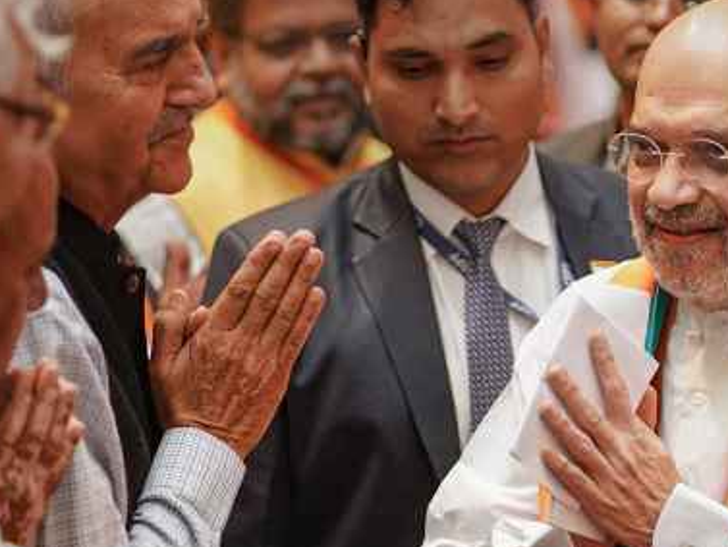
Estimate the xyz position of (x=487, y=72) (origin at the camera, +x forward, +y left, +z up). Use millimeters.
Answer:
(3798, -196, 318)

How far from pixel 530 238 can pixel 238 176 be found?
4.54 ft

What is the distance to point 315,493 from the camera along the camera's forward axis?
3.60 metres

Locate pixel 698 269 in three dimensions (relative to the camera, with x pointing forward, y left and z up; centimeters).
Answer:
(311, -44, 1)

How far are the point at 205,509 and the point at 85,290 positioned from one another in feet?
1.07

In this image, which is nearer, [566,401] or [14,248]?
[14,248]

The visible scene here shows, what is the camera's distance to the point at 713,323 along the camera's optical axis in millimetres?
3194

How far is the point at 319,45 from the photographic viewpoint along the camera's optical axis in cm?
517

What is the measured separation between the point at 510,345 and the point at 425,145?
35cm

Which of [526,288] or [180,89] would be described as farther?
[526,288]

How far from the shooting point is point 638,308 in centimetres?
325

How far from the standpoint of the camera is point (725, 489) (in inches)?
121

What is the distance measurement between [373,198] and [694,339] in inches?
30.5

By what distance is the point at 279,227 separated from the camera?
378cm

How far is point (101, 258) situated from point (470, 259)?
2.65 ft

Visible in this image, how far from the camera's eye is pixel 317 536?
142 inches

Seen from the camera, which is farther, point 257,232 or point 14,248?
point 257,232

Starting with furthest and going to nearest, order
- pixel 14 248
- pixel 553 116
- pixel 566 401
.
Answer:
pixel 553 116
pixel 566 401
pixel 14 248

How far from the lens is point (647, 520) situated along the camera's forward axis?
2.87 meters

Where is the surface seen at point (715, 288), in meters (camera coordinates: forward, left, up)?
(3.12, -0.46, -0.02)

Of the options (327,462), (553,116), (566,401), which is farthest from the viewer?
(553,116)

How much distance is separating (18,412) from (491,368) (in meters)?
1.19

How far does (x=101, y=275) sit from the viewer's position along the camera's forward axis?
313cm
